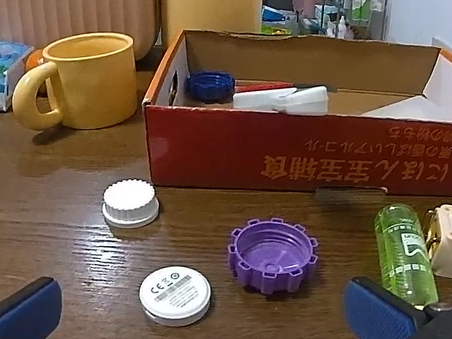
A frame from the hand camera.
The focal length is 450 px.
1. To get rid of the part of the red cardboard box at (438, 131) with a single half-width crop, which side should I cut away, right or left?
right
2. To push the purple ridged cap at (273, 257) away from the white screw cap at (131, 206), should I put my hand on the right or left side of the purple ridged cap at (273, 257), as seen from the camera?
left
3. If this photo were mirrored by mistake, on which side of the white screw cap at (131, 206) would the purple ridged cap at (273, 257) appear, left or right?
left
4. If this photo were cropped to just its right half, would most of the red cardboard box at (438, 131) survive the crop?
yes
